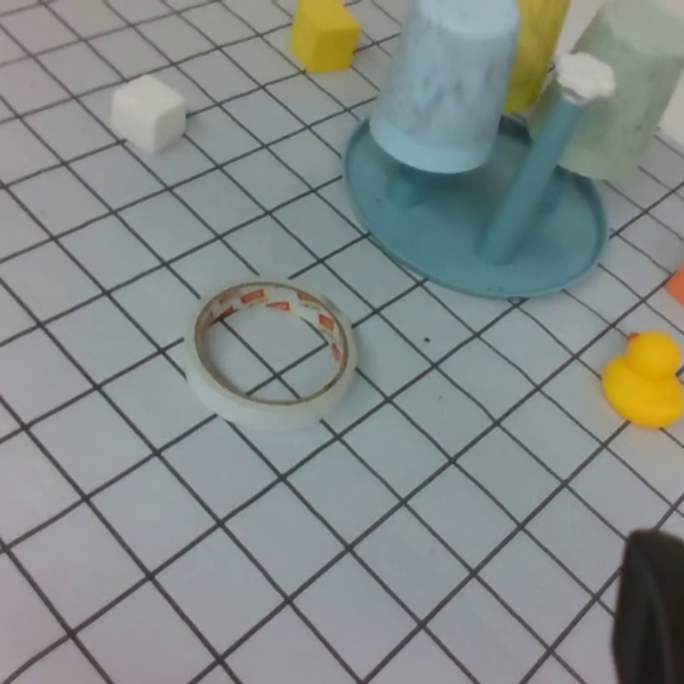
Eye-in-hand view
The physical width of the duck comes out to 4.1 cm.
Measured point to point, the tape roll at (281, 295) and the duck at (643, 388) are 21.8 cm apart.
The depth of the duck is 50.6 cm.
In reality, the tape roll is 9.2 cm wide.
